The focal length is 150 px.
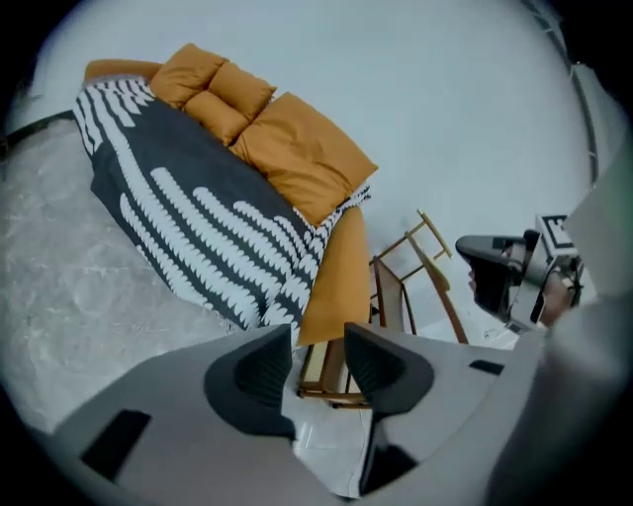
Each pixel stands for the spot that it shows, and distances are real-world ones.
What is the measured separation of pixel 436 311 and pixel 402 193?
2.435ft

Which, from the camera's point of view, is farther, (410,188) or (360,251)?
(410,188)

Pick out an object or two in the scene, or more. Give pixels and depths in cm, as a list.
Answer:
- blanket [189, 218]: 26.8 cm

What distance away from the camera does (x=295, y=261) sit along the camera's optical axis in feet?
1.286

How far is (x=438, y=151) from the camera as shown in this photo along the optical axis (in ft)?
1.711

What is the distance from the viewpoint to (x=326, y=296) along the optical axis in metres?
0.280

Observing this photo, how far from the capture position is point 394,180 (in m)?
0.656

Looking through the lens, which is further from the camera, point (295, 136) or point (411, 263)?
point (411, 263)

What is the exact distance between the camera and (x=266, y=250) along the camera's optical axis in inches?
13.61

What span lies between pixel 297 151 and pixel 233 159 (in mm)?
238

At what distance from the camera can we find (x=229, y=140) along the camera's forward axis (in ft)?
1.590

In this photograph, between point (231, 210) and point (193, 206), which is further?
point (231, 210)

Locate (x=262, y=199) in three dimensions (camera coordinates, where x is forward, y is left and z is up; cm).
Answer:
(45.5, 17.8, 17.4)

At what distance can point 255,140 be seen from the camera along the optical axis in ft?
1.554

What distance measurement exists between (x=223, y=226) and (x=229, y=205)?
8.2 cm

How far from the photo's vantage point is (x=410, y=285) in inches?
36.77

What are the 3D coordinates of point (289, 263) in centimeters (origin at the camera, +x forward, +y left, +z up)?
(36.9, 7.0, -2.7)

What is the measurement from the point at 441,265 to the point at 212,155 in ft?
4.239
